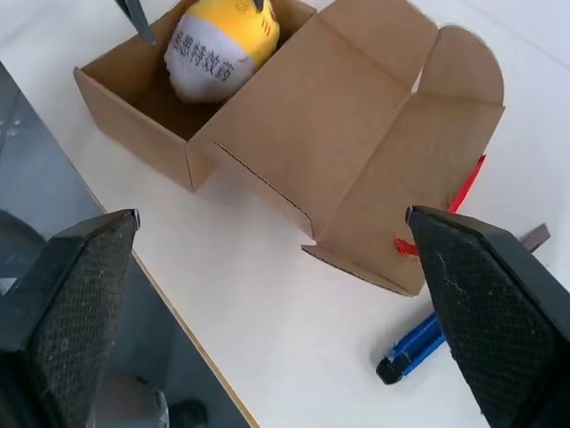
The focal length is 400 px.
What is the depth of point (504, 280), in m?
0.065
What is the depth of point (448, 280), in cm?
8.3
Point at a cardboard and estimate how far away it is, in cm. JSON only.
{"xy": [328, 133], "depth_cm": 25.1}
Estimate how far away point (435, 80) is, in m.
0.278
